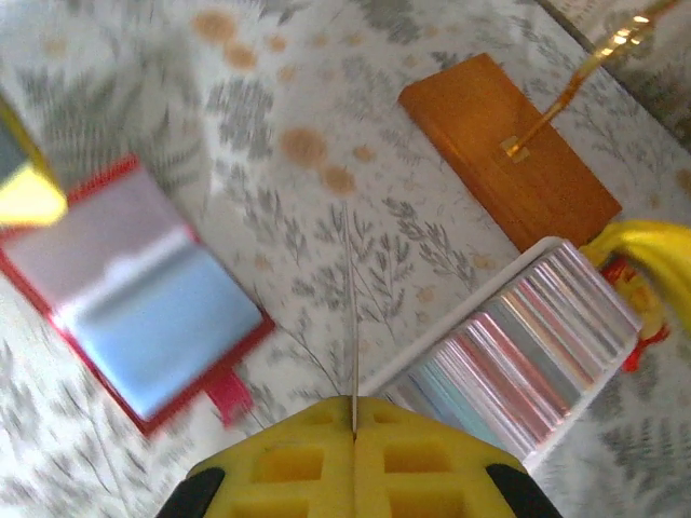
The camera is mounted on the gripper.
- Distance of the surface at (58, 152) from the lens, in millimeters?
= 306
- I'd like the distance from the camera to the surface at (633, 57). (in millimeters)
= 505
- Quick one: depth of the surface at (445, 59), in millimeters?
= 441
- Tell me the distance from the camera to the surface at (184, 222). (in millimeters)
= 301
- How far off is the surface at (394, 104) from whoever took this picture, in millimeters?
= 402
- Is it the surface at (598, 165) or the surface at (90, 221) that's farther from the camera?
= surface at (598, 165)
